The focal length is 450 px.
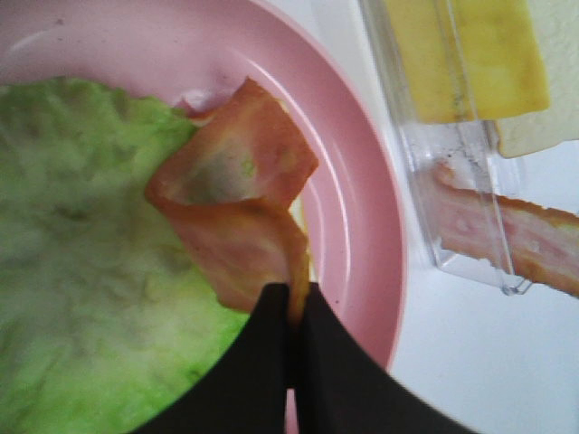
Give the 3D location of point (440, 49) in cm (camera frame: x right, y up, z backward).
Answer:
(7.4, 7.2, -21.8)

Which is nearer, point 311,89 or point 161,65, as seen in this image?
point 161,65

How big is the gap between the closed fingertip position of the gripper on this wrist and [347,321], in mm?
106

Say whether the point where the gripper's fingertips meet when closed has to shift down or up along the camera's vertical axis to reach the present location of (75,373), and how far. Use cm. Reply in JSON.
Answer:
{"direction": "down", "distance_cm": 2.0}

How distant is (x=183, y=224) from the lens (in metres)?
0.142

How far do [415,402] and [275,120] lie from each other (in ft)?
0.389

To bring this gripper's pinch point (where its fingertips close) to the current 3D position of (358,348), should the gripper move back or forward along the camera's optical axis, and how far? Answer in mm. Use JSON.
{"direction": "back", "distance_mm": 36}

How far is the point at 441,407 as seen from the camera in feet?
0.951

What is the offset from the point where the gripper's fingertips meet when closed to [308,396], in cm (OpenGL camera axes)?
(0.4, -0.2, 4.4)

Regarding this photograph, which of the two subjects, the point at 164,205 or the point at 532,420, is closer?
the point at 164,205

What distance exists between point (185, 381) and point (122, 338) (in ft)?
0.093

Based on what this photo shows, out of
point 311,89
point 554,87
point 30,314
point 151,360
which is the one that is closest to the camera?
point 30,314

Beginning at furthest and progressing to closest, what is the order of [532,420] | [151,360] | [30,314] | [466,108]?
[532,420]
[466,108]
[151,360]
[30,314]

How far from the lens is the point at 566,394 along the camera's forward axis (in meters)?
0.403

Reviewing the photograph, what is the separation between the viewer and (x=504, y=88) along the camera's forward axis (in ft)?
0.657

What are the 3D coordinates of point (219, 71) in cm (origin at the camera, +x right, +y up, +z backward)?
(-2.7, 5.0, -17.9)

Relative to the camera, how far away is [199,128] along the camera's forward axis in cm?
15.2

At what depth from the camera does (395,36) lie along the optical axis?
242mm

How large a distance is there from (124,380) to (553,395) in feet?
1.275

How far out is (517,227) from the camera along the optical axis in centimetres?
22.4

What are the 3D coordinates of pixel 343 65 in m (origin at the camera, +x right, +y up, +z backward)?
(0.029, 0.069, -0.236)

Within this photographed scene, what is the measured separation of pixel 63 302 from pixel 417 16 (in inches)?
7.85

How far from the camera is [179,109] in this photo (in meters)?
0.152

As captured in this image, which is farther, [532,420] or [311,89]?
[532,420]

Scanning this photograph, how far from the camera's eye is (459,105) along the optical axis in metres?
0.222

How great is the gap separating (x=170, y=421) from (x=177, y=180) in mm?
92

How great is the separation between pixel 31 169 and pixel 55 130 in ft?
0.043
